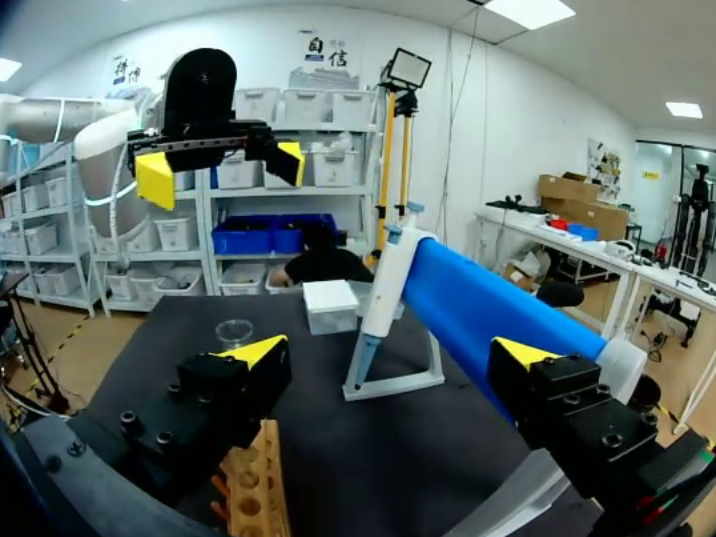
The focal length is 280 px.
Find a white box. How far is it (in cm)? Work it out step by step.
Pixel: (330, 300)
Edge pixels: (306, 309), (357, 304)
Span in pixels = √((357 − 306)² + (309 − 304)²) = 51 px
Real span ≈ 10.3 cm
Distance from the camera = focal length × real span / span in pixels = 280 × 10.3 / 51 = 56.5 cm
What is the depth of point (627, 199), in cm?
385.2
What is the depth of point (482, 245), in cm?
275.0
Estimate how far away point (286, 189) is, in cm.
164.5
